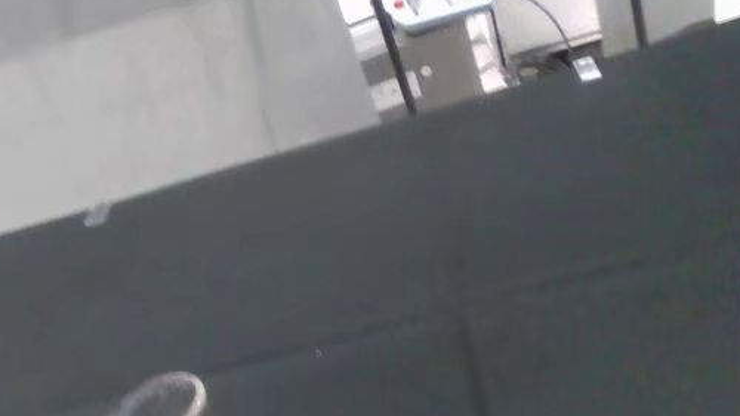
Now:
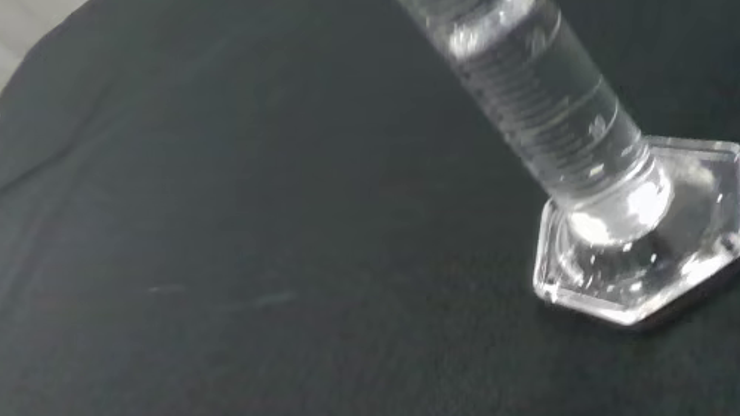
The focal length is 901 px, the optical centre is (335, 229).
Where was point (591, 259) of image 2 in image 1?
out of view
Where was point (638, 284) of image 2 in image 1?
out of view
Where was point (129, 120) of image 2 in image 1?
out of view
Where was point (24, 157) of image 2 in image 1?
out of view
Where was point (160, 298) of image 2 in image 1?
out of view
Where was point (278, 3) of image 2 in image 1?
[99, 387]
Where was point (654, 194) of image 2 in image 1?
out of view
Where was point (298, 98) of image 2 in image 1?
out of view
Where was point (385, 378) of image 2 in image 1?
out of view
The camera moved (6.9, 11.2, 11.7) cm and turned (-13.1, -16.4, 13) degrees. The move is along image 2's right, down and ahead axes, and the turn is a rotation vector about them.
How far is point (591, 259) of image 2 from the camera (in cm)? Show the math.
Same point in image 1: out of view, so can't triangulate
Estimated depth ≈ 23.5 cm
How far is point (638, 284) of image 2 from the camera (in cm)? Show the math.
Same point in image 1: out of view, so can't triangulate
Estimated depth ≈ 22.6 cm
